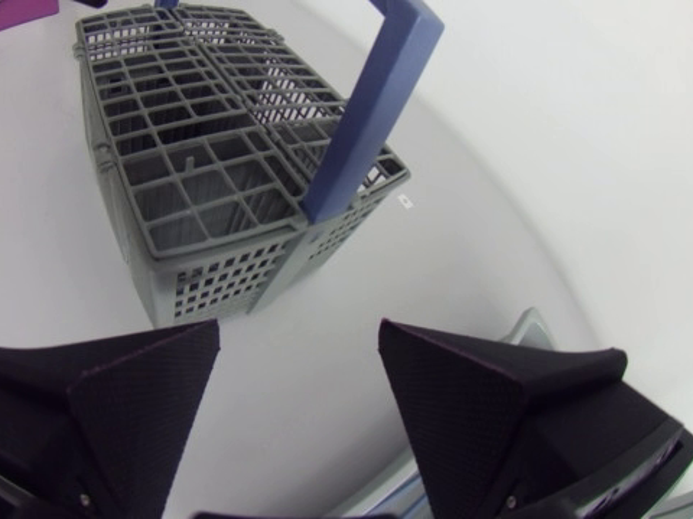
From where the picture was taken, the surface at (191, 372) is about 8.5 cm away.
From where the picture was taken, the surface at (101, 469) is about 3.8 cm away.
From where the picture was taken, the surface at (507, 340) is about 26.1 cm away.
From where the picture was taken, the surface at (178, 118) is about 13.1 cm away.
